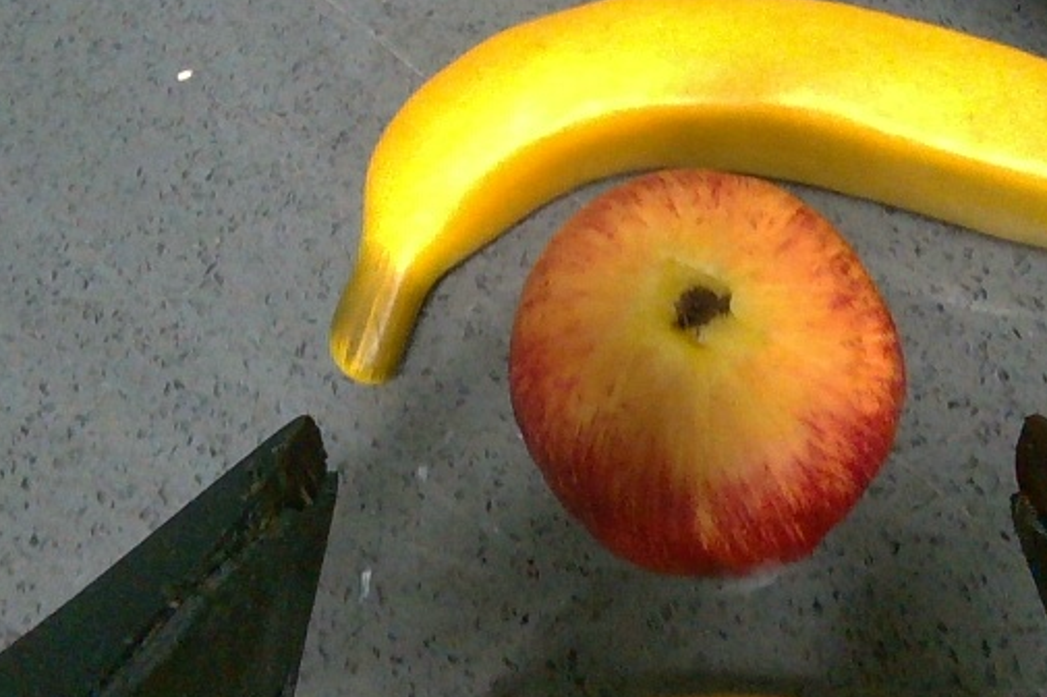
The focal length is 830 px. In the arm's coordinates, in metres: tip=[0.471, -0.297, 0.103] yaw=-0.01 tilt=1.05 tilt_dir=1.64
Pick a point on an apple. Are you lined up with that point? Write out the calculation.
Apple: pixel (705, 370)
Where the gripper would land, going straight down: (657, 472)
Error right in the picture ≈ 0.008 m
Error up in the picture ≈ 0.015 m
Picture right, in the arm's axes = (cos(yaw), sin(yaw)) = (cos(-0.01), sin(-0.01)) = (1.000, -0.010)
Picture up, in the arm's axes = (-sin(yaw), cos(yaw)) = (0.010, 1.000)
Move = error right * picture right + error up * picture up = 0.008 * (1.000, -0.010) + 0.015 * (0.010, 1.000) = (0.008, 0.015) m
Target = tip + move = (0.471, -0.297) + (0.008, 0.015) = (0.479, -0.282) m
Length of the move = sqrt(0.008^2 + 0.015^2) = 0.017 m
Lined up (within 0.02 m)? 0.017 < 0.02, so yes
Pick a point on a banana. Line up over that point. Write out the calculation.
Banana: pixel (747, 108)
Where the gripper would land, going straight down: (657, 472)
Error right in the picture ≈ 0.021 m
Error up in the picture ≈ 0.083 m
Picture right, in the arm's axes = (cos(yaw), sin(yaw)) = (cos(-0.01), sin(-0.01)) = (1.000, -0.010)
Picture up, in the arm's axes = (-sin(yaw), cos(yaw)) = (0.010, 1.000)
Move = error right * picture right + error up * picture up = 0.021 * (1.000, -0.010) + 0.083 * (0.010, 1.000) = (0.022, 0.083) m
Target = tip + move = (0.471, -0.297) + (0.022, 0.083) = (0.493, -0.214) m
Length of the move = sqrt(0.022^2 + 0.083^2) = 0.086 m
Lined up before moving (within 0.02 m)? 0.086 >= 0.02, so no
